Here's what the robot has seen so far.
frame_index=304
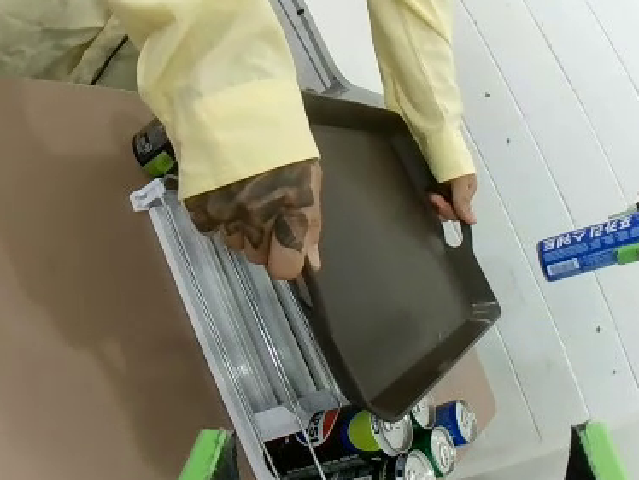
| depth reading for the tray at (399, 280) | 63.7 centimetres |
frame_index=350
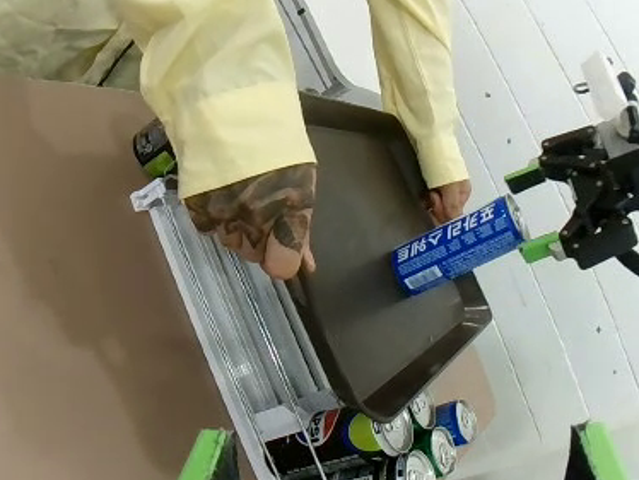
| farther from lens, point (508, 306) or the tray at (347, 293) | Point (508, 306) |
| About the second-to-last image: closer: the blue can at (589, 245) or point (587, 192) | The blue can at (589, 245) |
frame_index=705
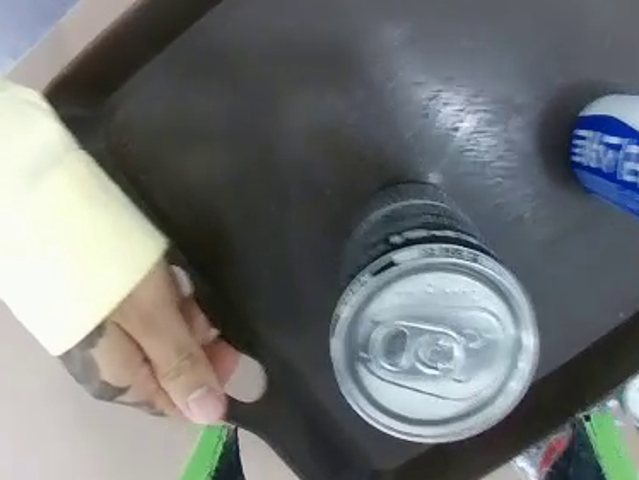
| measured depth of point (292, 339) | 32.4 centimetres |
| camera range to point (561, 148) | 28.7 centimetres |
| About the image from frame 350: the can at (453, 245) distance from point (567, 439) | 175.1 centimetres |
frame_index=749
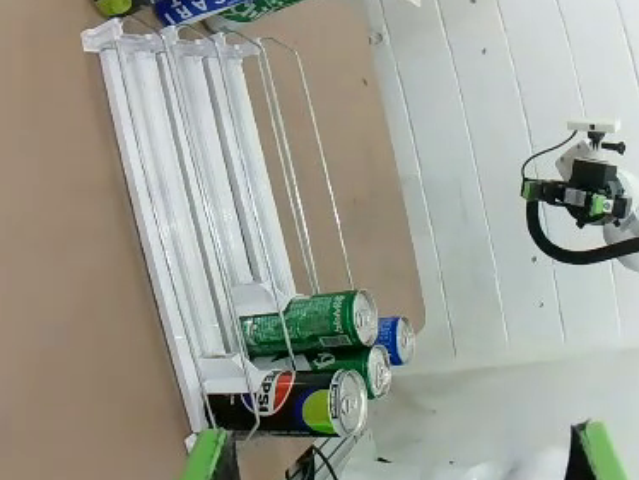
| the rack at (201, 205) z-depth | 57.1 centimetres |
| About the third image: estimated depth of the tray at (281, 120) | 29.2 centimetres |
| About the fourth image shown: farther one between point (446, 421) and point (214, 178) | Point (446, 421) |
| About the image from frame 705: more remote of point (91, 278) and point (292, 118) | Point (292, 118) |
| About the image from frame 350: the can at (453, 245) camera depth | 57.7 centimetres |
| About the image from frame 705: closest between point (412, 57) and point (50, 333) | Point (50, 333) |
